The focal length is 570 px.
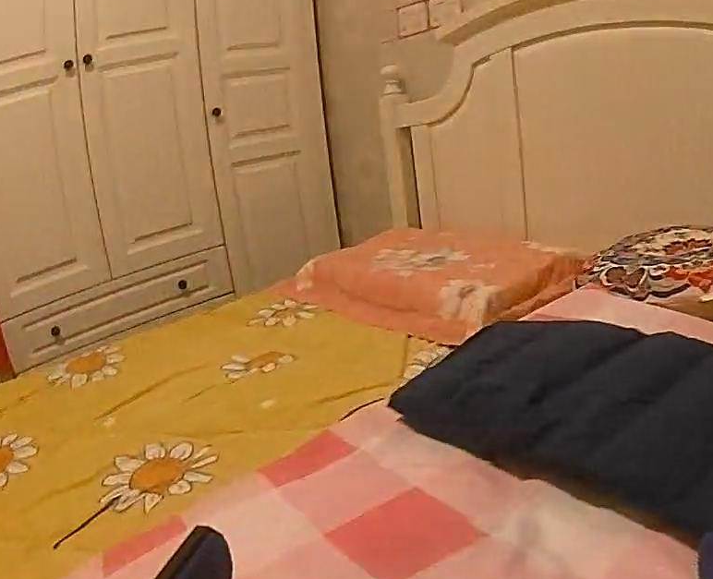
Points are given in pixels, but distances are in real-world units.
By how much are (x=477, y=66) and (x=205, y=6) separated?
0.974m

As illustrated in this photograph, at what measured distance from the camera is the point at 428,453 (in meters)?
0.307

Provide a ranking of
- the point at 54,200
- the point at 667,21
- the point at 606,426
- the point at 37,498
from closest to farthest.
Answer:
1. the point at 606,426
2. the point at 37,498
3. the point at 667,21
4. the point at 54,200

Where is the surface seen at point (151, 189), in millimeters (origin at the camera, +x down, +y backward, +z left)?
(-332, -1755, 667)

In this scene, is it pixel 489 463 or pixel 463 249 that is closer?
pixel 489 463

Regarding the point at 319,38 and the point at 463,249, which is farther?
the point at 319,38

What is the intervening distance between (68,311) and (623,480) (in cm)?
177.0

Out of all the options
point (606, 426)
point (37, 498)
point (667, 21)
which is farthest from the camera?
point (667, 21)

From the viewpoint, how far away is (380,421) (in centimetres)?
35.7

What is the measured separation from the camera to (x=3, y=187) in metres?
1.490

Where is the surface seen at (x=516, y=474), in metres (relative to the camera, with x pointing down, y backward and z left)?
(0.092, -0.266, -0.079)

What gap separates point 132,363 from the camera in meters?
1.175

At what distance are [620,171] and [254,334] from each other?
2.796ft

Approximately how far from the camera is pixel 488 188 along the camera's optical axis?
1438 millimetres

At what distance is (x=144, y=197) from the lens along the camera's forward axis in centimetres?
174.5

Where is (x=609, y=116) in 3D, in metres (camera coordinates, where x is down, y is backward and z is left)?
(-0.382, -1.089, -0.513)

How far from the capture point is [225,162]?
1.871m

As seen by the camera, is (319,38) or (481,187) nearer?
(481,187)

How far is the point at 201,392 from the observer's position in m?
0.990

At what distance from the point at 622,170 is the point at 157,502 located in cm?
106.2

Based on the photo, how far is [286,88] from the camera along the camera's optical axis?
76.02 inches

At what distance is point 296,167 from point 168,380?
113.6cm

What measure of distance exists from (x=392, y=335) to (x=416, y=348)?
0.260ft
